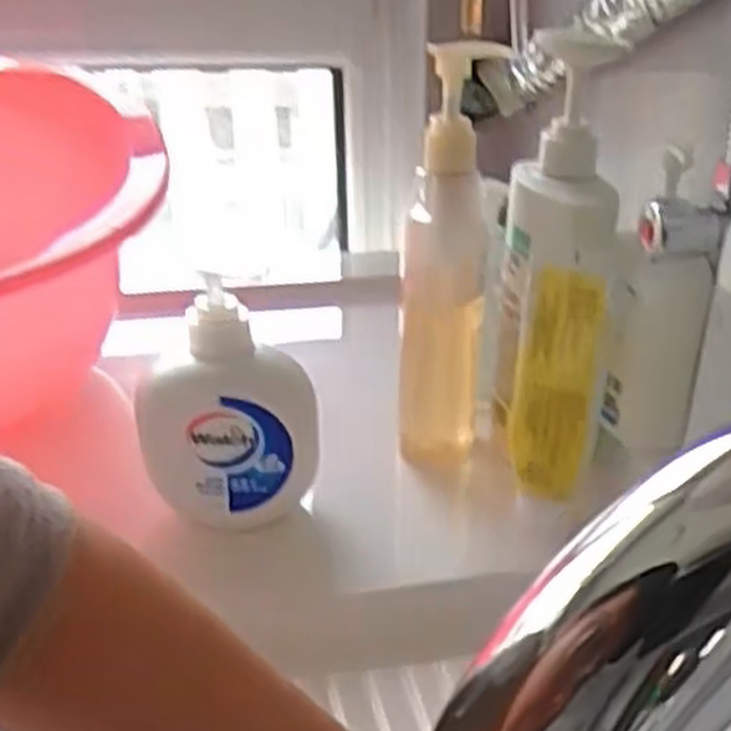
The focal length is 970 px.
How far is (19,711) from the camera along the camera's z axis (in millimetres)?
343

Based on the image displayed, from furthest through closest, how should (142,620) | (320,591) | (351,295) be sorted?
(351,295) > (320,591) > (142,620)

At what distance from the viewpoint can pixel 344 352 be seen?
1.218 m

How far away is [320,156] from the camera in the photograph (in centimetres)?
117.5

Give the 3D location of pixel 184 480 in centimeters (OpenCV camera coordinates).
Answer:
(-10.8, 7.1, 59.7)

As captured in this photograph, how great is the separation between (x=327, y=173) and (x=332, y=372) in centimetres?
23.9

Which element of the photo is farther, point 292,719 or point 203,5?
point 203,5

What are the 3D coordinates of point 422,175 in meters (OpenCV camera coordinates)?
(0.037, -0.115, 0.619)

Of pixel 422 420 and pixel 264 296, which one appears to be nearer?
pixel 422 420

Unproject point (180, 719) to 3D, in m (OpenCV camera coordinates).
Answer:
(-0.066, 0.127, 0.343)

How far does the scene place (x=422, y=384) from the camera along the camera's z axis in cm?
69.7

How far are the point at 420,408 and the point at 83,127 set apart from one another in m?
0.346

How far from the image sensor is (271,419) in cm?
57.8

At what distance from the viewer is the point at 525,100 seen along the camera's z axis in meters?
0.883

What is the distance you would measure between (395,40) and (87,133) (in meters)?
0.499

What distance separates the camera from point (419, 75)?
1.212 metres

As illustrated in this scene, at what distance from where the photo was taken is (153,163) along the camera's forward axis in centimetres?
74.6

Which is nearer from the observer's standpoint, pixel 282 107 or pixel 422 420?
pixel 422 420

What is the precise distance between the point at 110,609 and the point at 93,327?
56.1 cm

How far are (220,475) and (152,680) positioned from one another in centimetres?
26.0

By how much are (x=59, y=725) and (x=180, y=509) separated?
0.265m

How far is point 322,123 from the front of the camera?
3.744 feet

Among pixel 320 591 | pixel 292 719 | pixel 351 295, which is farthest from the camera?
pixel 351 295
